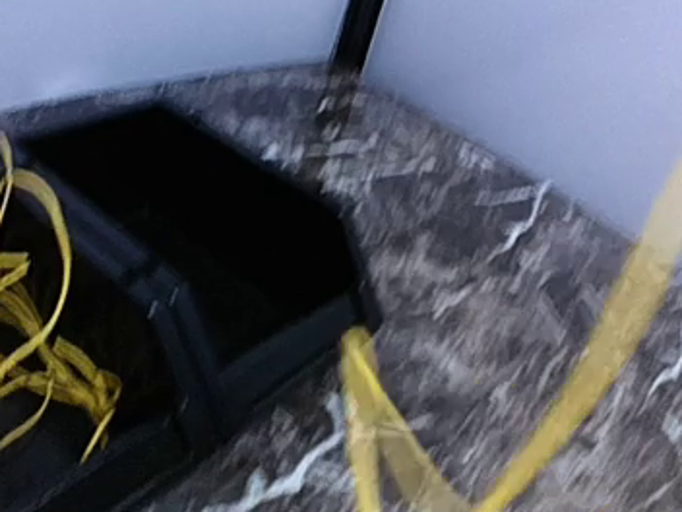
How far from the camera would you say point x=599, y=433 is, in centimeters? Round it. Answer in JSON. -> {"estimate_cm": 36}
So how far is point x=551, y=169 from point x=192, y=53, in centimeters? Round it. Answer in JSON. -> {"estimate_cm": 40}
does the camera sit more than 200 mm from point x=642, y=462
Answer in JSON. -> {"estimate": true}
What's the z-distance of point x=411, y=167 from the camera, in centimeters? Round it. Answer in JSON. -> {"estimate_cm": 57}
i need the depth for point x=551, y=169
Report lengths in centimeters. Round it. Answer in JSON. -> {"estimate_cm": 70}
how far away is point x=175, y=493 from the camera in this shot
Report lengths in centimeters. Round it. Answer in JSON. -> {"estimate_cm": 26}
